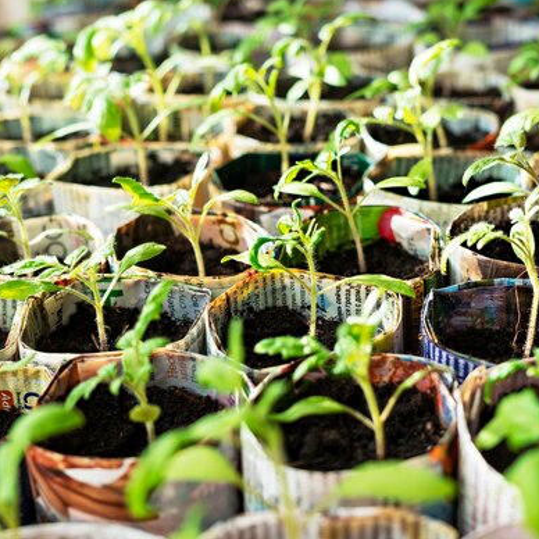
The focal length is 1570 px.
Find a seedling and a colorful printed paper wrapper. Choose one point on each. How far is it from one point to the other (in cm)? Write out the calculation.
Seedling: pixel (307, 253), depth ≈ 48.4 cm
Colorful printed paper wrapper: pixel (503, 314), depth ≈ 49.4 cm
Offset across the image ≈ 6.5 cm
Depth offset = 49.4 − 48.4 = 1.0 cm
Total distance = √(offset across the image² + depth offset²) = √(6.5² + 1.0²) = 6.6 cm
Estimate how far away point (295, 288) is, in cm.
51.3
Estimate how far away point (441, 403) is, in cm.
44.5
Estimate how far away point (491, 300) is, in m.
0.49
